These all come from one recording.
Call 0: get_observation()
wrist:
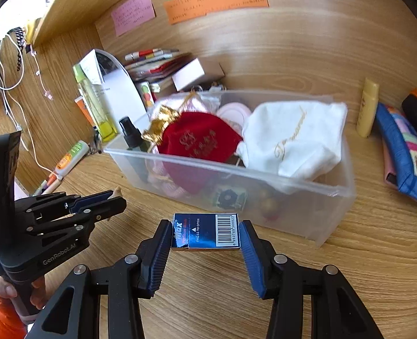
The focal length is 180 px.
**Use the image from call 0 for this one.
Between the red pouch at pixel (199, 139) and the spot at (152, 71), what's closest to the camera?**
the red pouch at pixel (199, 139)

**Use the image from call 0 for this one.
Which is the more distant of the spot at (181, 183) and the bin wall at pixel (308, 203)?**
the spot at (181, 183)

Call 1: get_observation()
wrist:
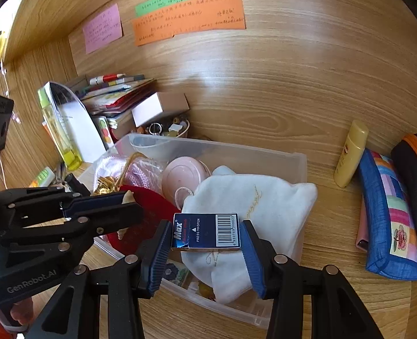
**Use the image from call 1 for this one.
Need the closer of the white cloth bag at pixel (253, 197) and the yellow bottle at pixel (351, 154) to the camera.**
the white cloth bag

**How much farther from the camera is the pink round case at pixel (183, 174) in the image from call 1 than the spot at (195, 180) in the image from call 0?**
0.05 m

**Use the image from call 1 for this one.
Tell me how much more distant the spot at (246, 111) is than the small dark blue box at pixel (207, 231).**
around 0.16 m

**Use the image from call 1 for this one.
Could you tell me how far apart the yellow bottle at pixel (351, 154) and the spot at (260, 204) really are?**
around 0.18 m

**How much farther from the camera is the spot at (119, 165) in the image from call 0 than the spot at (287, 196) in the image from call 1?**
0.09 m

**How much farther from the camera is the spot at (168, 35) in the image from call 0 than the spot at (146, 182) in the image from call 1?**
0.16 m

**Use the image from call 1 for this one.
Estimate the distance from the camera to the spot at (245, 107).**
around 0.27 m

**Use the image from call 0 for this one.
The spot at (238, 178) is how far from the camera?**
around 0.12 m

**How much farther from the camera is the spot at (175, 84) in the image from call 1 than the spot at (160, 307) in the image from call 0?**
0.18 m

